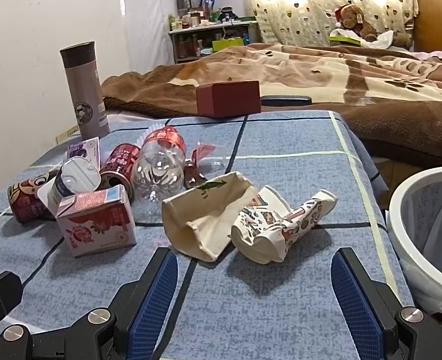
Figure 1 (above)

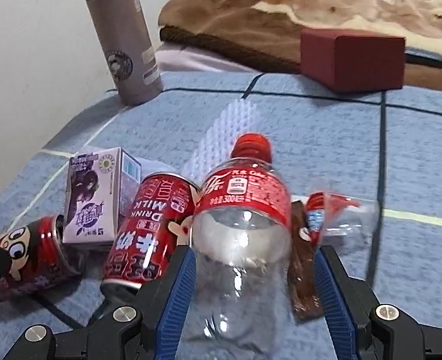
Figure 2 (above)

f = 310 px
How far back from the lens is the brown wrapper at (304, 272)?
Approximately 17.8cm.

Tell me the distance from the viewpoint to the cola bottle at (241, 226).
The depth is 15.6cm.

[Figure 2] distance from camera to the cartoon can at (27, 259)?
Roughly 18.3cm.

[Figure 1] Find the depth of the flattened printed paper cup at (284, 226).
Around 22.6cm.

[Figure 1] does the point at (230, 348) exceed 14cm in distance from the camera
Yep

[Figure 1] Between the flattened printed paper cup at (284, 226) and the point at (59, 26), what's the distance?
approx 162.1cm

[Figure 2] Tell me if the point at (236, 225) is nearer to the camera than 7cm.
Nope

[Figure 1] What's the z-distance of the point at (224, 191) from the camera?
I'd say 29.6cm.

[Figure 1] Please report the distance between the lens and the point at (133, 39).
The camera is 195.6cm from the point at (133, 39).

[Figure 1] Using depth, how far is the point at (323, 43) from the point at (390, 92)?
Approximately 195.4cm.

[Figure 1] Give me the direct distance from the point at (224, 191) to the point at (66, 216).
About 15.2cm apart.

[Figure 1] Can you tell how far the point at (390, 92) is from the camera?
About 82.1cm from the camera.

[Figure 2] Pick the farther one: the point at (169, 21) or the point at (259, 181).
The point at (169, 21), by depth.

